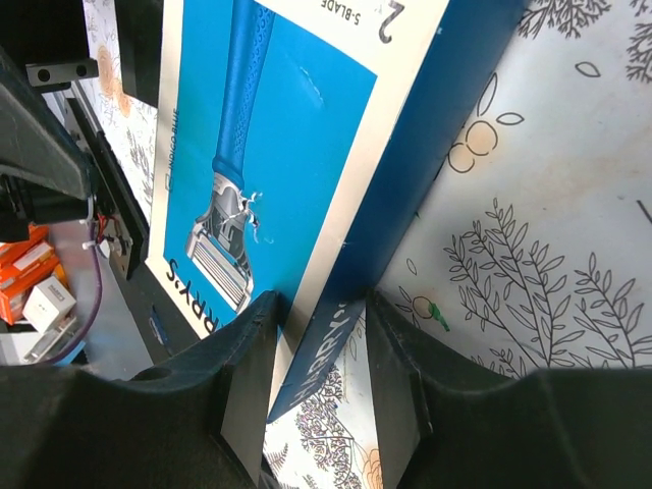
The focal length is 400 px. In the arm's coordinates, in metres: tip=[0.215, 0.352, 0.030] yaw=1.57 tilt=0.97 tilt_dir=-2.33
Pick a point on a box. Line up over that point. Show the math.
Box: pixel (304, 138)
Going straight down, the gripper lands at: (322, 300)
Error right in the picture ≈ 0.011 m (as if seen from straight overhead; perspective puts the point's pixel left of the landing spot)
Error up in the picture ≈ 0.058 m
Picture right, in the arm's axes = (cos(yaw), sin(yaw)) = (cos(1.57), sin(1.57)) = (0.001, 1.000)
Picture up, in the arm's axes = (-sin(yaw), cos(yaw)) = (-1.000, 0.001)
Move = error right * picture right + error up * picture up = 0.011 * (0.001, 1.000) + 0.058 * (-1.000, 0.001) = (-0.058, 0.011) m
Target = tip + move = (0.215, 0.352) + (-0.058, 0.011) = (0.157, 0.363) m
Length of the move = sqrt((-0.058)^2 + 0.011^2) = 0.059 m
Already lined up (within 0.02 m)? 0.059 >= 0.02, so no
